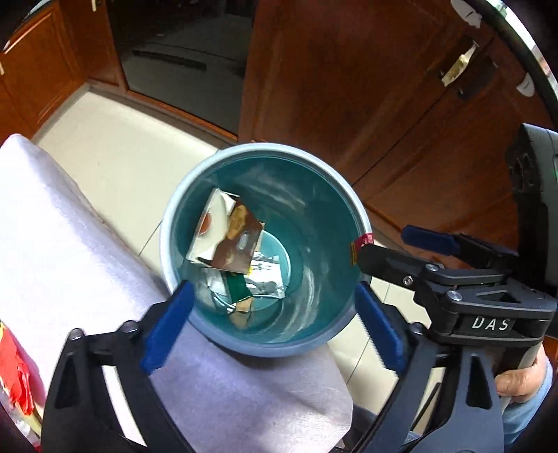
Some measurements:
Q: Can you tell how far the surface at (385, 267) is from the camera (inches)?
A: 3.9
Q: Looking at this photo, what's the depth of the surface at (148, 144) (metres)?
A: 0.671
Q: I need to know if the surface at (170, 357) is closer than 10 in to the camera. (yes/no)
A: yes
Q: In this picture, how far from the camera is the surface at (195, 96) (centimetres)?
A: 51.9
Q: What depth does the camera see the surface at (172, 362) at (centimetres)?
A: 10.9
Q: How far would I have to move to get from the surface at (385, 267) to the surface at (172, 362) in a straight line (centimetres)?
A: 14.2
